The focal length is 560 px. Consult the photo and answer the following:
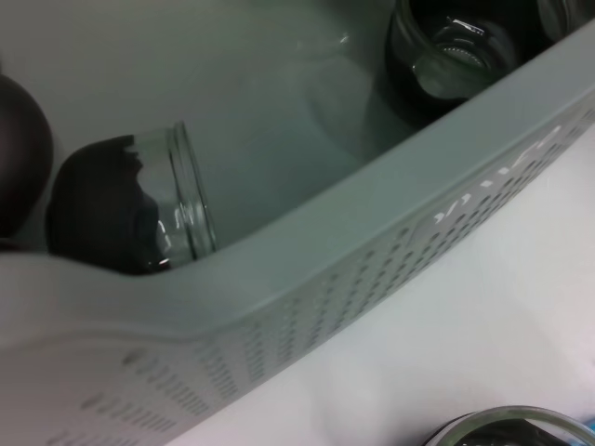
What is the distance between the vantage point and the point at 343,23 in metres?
0.292

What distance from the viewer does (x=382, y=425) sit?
22.2 cm

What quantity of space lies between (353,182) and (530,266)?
18.2 cm

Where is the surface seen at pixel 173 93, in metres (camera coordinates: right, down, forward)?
(-0.056, -0.064, 0.272)

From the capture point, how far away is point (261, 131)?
26.6 centimetres

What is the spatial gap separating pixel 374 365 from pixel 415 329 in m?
0.023

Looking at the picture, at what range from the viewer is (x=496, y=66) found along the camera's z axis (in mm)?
270

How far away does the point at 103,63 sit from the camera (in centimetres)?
27.8

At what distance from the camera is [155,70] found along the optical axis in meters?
0.277

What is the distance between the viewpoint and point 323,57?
0.930 ft

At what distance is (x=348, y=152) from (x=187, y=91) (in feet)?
0.271

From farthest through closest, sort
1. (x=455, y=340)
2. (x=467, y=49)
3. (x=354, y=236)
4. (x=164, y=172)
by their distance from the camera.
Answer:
(x=467, y=49)
(x=455, y=340)
(x=164, y=172)
(x=354, y=236)

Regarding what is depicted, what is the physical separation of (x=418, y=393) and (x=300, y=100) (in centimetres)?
14.3

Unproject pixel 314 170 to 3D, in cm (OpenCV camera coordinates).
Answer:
(1.1, -2.6, 25.9)

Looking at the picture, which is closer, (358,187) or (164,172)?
(358,187)

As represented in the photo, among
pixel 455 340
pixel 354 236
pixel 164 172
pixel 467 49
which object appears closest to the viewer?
pixel 354 236

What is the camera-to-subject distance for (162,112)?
268 mm

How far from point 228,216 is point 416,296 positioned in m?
0.088

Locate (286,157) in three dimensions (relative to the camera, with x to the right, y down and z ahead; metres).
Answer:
(-0.002, -0.032, 0.261)

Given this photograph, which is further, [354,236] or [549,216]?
[549,216]

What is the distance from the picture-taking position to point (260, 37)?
287 mm

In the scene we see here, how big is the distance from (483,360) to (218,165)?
0.142 meters

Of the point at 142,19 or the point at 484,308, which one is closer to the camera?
the point at 484,308
